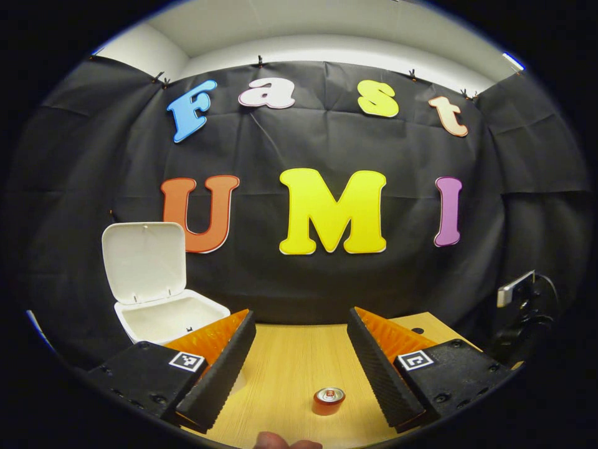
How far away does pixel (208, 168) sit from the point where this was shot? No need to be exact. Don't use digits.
sixty-one centimetres
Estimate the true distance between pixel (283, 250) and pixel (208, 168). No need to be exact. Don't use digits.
forty-one centimetres
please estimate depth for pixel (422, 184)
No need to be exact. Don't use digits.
fifty-nine centimetres
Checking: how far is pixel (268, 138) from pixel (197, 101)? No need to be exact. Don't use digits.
forty-two centimetres
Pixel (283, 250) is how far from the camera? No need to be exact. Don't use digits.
sixty centimetres
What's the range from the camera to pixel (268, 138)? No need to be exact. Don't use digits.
sixty-one centimetres
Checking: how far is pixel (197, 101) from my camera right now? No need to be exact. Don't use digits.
sixty-one centimetres
